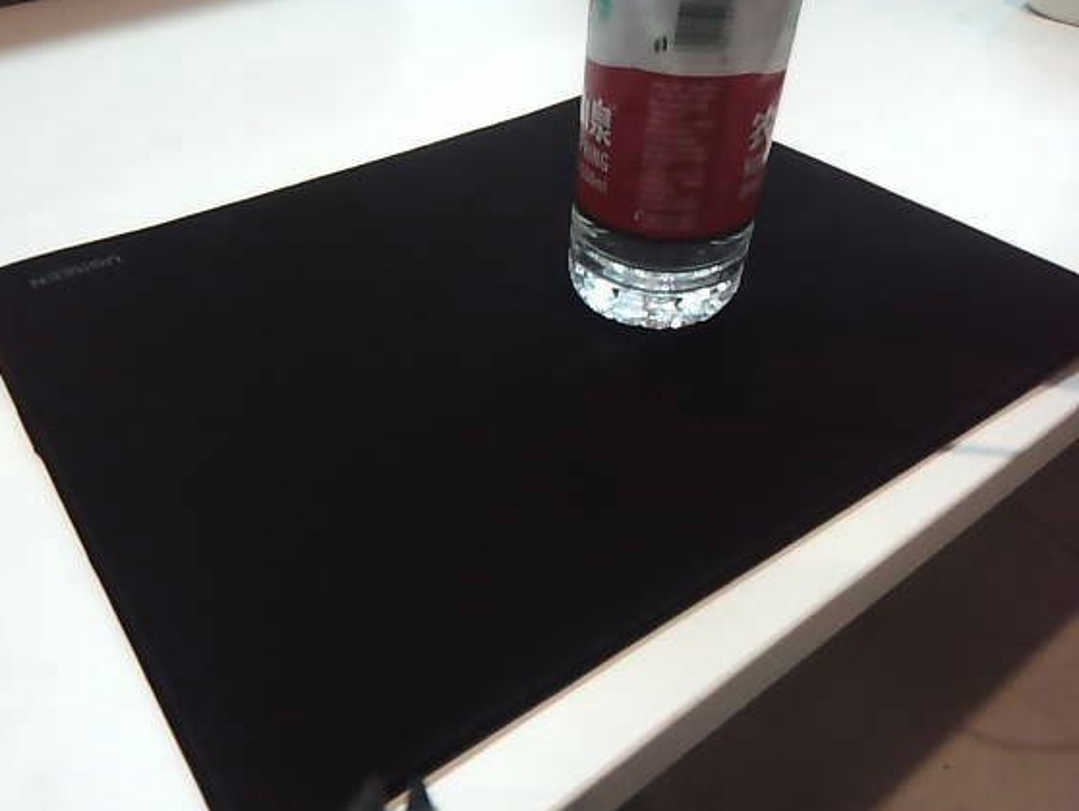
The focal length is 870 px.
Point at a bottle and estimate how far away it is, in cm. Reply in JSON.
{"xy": [685, 72], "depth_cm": 25.0}
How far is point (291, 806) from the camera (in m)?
0.193
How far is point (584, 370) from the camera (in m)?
0.303
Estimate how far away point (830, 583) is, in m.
0.237
